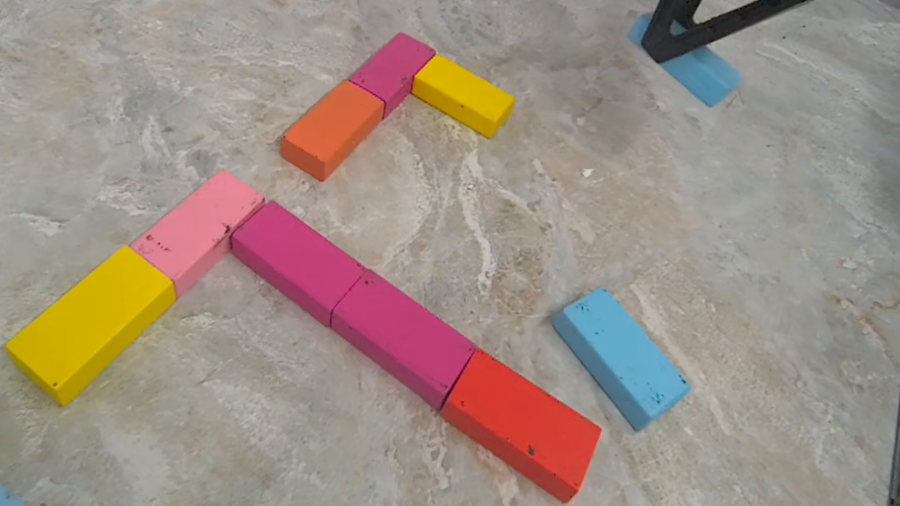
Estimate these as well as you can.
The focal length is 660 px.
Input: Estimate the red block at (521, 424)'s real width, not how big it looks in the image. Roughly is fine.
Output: approx. 3 cm
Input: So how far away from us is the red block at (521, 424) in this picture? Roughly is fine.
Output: approx. 27 cm
